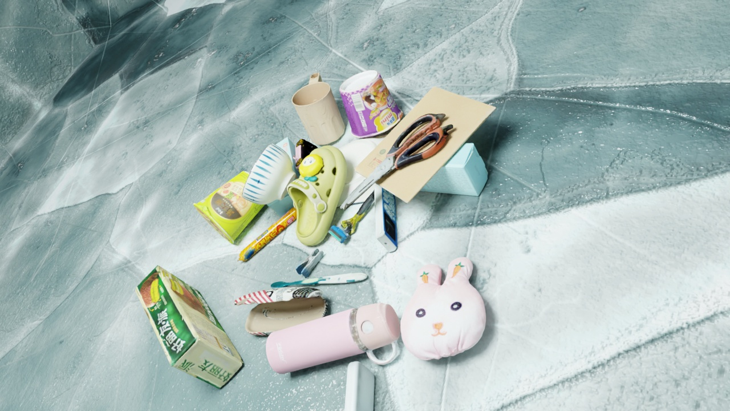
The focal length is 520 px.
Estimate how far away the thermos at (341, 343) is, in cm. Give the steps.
Opposite edges: (265, 344), (400, 332)
Physical size across the line of sight ≈ 19.9 cm
Size in pixels = sqrt((400 - 265)^2 + (344 - 332)^2) = 136 px
Distance = focal length * physical size / size in pixels = 520 * 19.9 / 136 = 76.1 cm
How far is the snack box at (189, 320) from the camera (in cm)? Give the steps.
Opposite edges: (149, 273), (222, 387)
Physical size across the line of sight ≈ 23.7 cm
Size in pixels = sqrt((222 - 149)^2 + (387 - 273)^2) = 135 px
Distance = focal length * physical size / size in pixels = 520 * 23.7 / 135 = 91.3 cm
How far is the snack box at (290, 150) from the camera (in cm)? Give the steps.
Opposite edges: (290, 138), (278, 215)
Physical size across the line of sight ≈ 16.1 cm
Size in pixels = sqrt((290 - 278)^2 + (215 - 138)^2) = 78 px
Distance = focal length * physical size / size in pixels = 520 * 16.1 / 78 = 107.3 cm
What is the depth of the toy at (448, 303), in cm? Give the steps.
Opposite edges: (453, 259), (453, 356)
Physical size across the line of sight ≈ 13.3 cm
Size in pixels = 356 - 259 = 97 px
Distance = focal length * physical size / size in pixels = 520 * 13.3 / 97 = 71.3 cm
